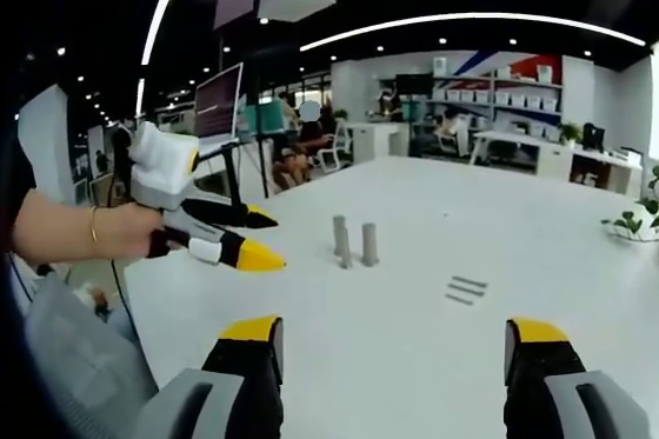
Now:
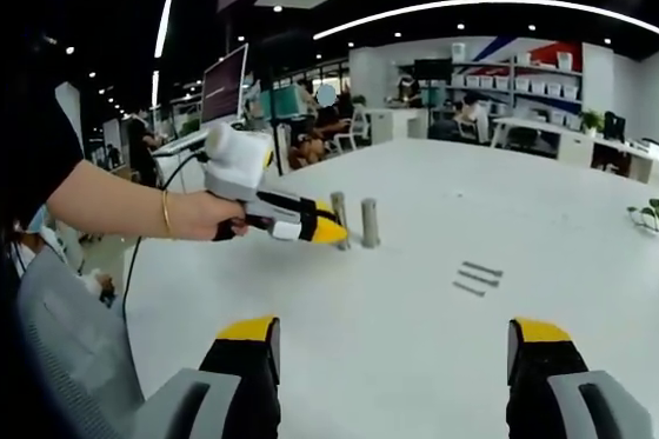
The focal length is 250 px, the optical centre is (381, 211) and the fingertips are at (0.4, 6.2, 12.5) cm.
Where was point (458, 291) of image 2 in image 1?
[450, 302]
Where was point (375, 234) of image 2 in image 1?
[374, 254]
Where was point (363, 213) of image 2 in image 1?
[363, 235]
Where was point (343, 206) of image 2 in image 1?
[344, 229]
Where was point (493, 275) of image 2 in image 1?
[479, 287]
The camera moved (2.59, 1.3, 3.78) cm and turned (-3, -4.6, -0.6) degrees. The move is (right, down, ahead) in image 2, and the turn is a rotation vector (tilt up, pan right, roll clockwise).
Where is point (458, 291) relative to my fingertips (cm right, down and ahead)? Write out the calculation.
Same point in image 1: (450, 302)
Lens distortion: small
Corrected for the turn = (450, 302) rotated by (3, 4.6, 0.6) degrees = (470, 290)
Disparity in x = 470 - 458 = 12 px
Pixels from centre = 470 - 381 = 89 px
Depth = (focal length * move right - pixels from centre * move ahead) / disparity = (250 * 2.59 - 89 * 3.78) / 12 = (647.5 - 336.42) / 12 = 311.08 / 12 = 25.9 cm
Right of the camera ≈ 8.6 cm
Down from the camera ≈ 9.0 cm
Offset = (right, down, depth) - fingertips = (8.6, 9.0, 25.9) - (0.4, 6.2, 12.5) = (8.2, 2.8, 13.4) cm
Between the fingers? no
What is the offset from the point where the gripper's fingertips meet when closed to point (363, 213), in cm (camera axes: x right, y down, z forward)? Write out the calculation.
Same point in image 1: (363, 235)
Lens distortion: small
Corrected for the turn = (363, 235) rotated by (3, 4.6, 0.6) degrees = (383, 222)
Disparity in x = 383 - 363 = 20 px
Pixels from centre = 383 - 381 = 2 px
Depth = (focal length * move right - pixels from centre * move ahead) / disparity = (250 * 2.59 - 2 * 3.78) / 20 = (647.5 - 7.56) / 20 = 639.94 / 20 = 32.0 cm
Right of the camera = (x - centre x) * depth / focal length = (363 - 381) * 32.0 / 250 = -2.3 cm
Down from the camera = (y - centre y) * depth / focal length = (213 - 211) * 32.0 / 250 = 0.3 cm
Offset = (right, down, depth) - fingertips = (-2.3, 0.3, 32.0) - (0.4, 6.2, 12.5) = (-2.7, -5.9, 19.5) cm
Between the fingers? no
